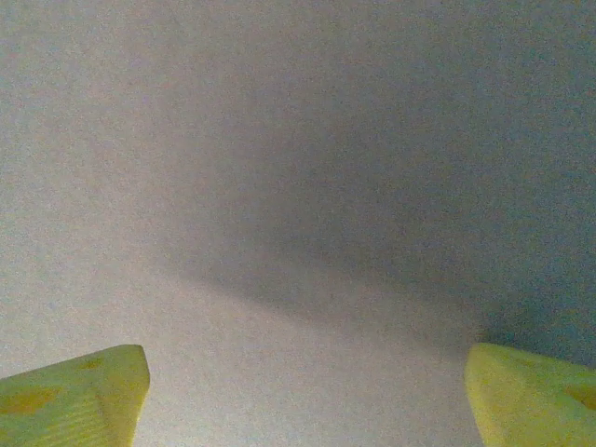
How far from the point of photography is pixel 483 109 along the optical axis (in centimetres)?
8.7

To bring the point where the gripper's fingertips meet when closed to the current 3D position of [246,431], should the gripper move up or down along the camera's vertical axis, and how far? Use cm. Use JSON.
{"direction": "down", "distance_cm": 2.8}

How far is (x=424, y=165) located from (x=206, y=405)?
0.10m

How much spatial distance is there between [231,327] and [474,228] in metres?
0.07

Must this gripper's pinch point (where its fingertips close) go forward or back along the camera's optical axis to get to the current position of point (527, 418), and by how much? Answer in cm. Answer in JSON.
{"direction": "back", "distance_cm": 2.4}

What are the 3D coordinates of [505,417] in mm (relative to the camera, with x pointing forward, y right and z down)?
(75, 43, 39)

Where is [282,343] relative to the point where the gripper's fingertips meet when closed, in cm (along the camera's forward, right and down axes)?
(1.3, -0.6, -0.1)

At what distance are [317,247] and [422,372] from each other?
1.71 inches

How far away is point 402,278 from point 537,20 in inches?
2.69

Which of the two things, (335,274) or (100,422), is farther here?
(335,274)

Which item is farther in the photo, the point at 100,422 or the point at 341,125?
the point at 341,125

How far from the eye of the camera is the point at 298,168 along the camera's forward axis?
101 mm

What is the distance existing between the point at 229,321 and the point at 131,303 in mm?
35

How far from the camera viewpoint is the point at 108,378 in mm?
77

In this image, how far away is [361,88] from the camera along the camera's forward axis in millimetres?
95

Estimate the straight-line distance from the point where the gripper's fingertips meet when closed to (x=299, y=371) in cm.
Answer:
1.4

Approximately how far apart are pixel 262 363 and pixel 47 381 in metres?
0.05

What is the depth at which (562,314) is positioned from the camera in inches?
3.40

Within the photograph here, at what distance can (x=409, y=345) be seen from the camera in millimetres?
97

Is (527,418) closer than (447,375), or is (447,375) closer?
(527,418)

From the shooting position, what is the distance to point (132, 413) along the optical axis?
8.6cm

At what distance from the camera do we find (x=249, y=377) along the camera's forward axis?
0.11 m

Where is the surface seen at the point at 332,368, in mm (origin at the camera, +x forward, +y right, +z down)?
(102, 9, 40)

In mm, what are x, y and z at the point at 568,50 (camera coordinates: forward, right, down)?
(82, 61, -40)

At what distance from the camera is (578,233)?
84 millimetres
